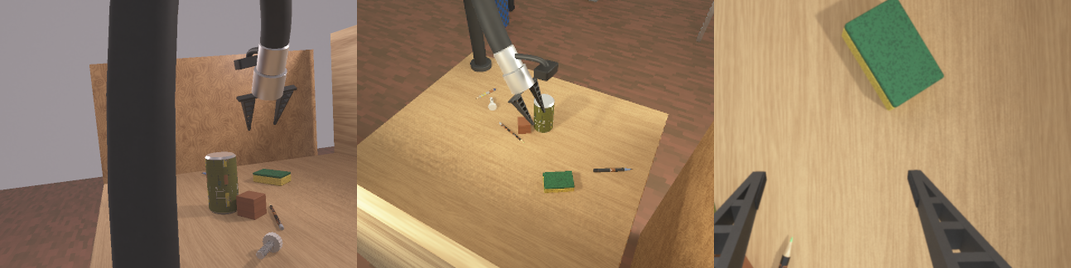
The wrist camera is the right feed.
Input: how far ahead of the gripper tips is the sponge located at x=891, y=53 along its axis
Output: 174 mm
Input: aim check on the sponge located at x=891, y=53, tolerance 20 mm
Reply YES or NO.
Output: NO
